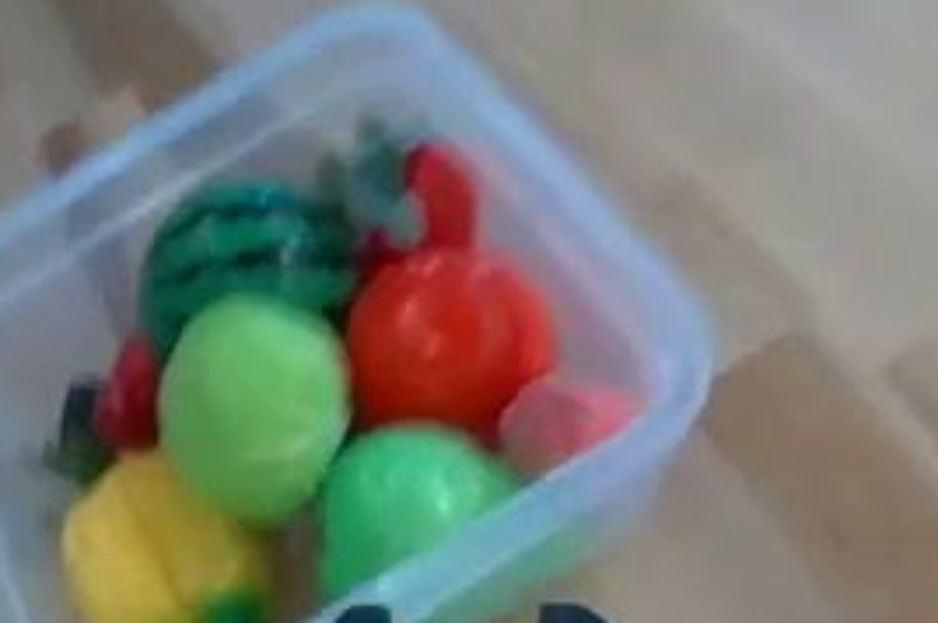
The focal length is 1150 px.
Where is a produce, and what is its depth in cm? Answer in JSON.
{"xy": [281, 404], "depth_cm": 25.7}
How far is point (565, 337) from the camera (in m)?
0.281
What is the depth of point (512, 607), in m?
0.282
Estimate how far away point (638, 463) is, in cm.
22.0
